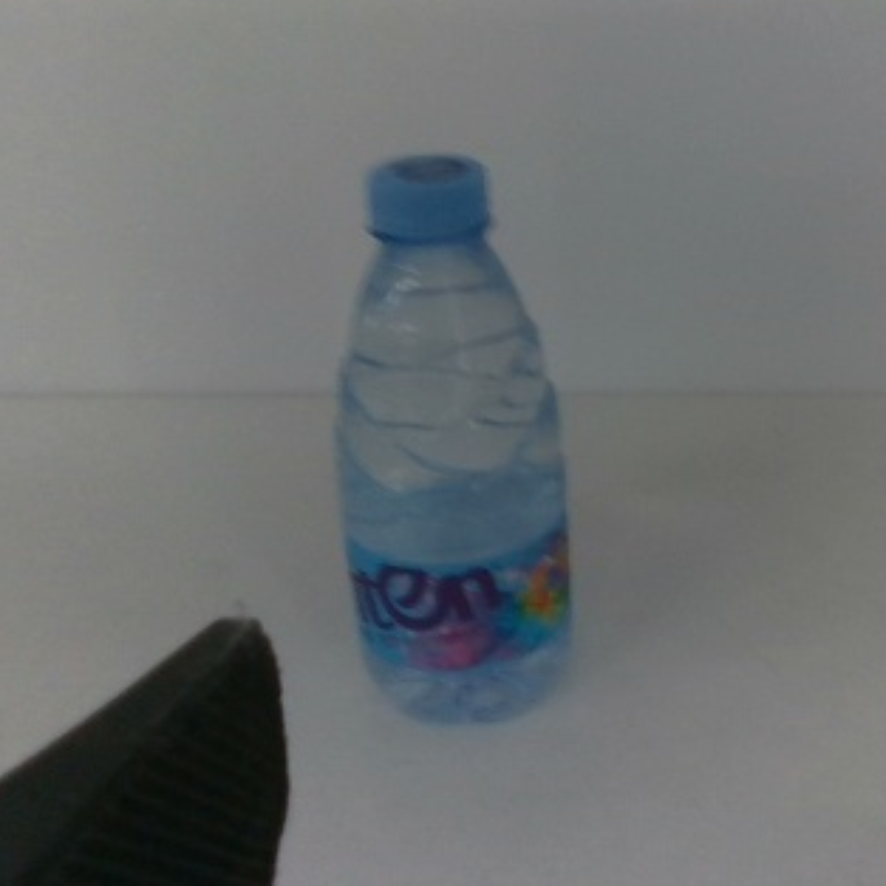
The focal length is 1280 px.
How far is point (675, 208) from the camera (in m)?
0.538
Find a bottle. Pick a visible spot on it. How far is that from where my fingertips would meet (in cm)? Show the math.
Where the fingertips would meet: pixel (663, 728), depth ≈ 11.9 cm
Bottle: pixel (454, 445), depth ≈ 34.4 cm
Ahead = object depth - fingertip depth = 34.4 - 11.9 = 22.5 cm
Right of the fingertips ≈ -4.3 cm
Down from the fingertips ≈ -1.5 cm
Total distance = √(ahead² + right² + down²) = √(22.5² + (-4.3)² + (-1.5)²) = 23.0 cm
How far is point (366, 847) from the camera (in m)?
0.341
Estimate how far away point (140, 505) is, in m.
0.509
